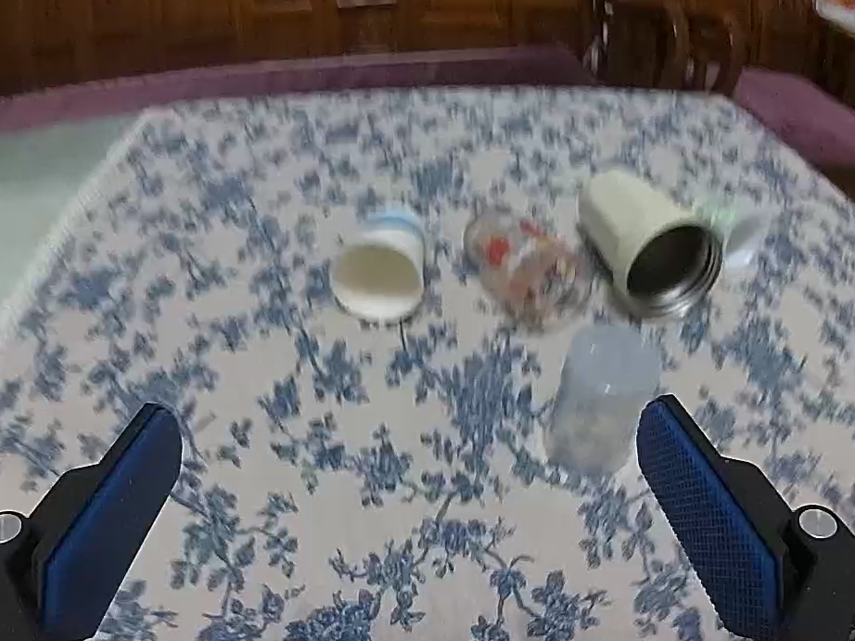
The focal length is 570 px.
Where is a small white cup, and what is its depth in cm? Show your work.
Position in the image: (377, 277)
Edges: (332, 263), (424, 266)
Size in pixels = sqrt((424 - 332)**2 + (266 - 263)**2) = 92 px
Actual size ~ 6.9 cm
Distance = focal length * actual size / size in pixels = 570 * 6.9 / 92 = 42.8 cm
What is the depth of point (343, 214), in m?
0.57
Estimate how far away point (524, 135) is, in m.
0.72
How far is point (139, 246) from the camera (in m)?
0.53
